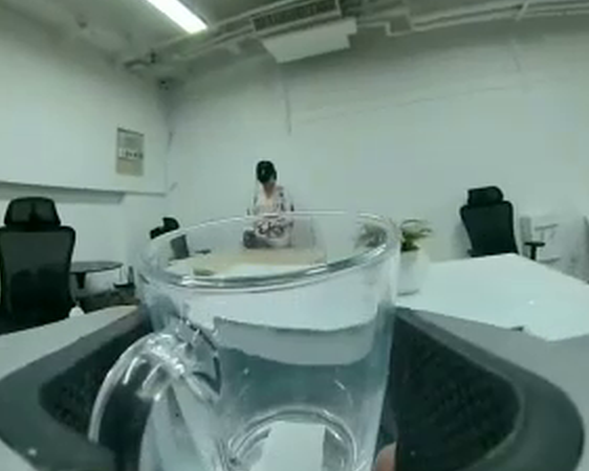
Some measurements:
How far away from the viewer does the spot at pixel (502, 91) sit?
A) 129 cm
B) 271 cm
C) 187 cm
B) 271 cm

So how far away from us is the spot at pixel (116, 243) in this picture?
A) 122 cm
B) 586 cm
C) 347 cm
D) 206 cm
C) 347 cm

What distance is there between the spot at pixel (227, 80) and the spot at pixel (478, 189)?
A) 328 cm
B) 33 cm
C) 71 cm
D) 153 cm
A) 328 cm

